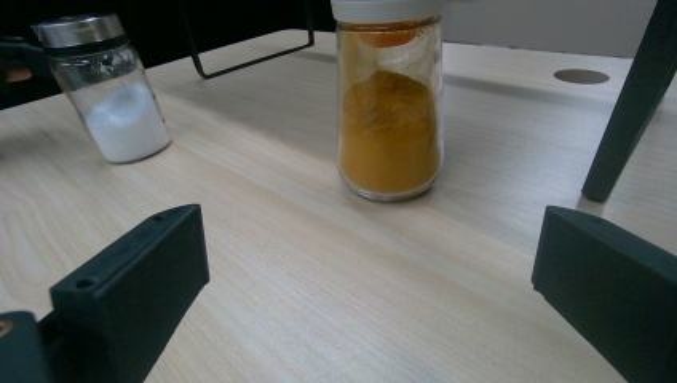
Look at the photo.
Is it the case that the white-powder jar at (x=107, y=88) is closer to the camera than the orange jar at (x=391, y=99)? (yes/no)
no
